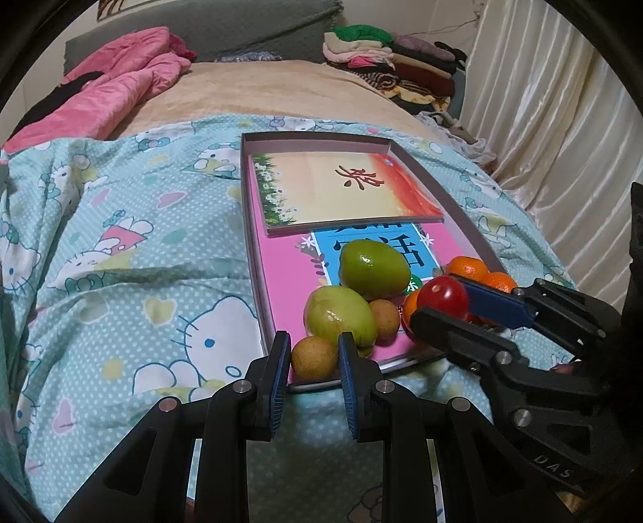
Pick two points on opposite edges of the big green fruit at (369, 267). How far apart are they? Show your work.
Real span ~ 5.4 cm
Edges: (341, 250), (405, 289)
Span in the image = sqrt((405 - 341)**2 + (289 - 250)**2) = 75 px
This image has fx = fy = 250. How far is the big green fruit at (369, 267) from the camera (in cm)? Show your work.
Depth = focal length * real span / span in the image = 250 * 5.4 / 75 = 18.0 cm
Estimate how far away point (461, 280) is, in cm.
12.0
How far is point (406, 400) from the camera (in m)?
0.07
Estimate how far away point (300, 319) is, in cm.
16.8
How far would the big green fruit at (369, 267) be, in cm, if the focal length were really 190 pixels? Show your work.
Depth = focal length * real span / span in the image = 190 * 5.4 / 75 = 13.7 cm
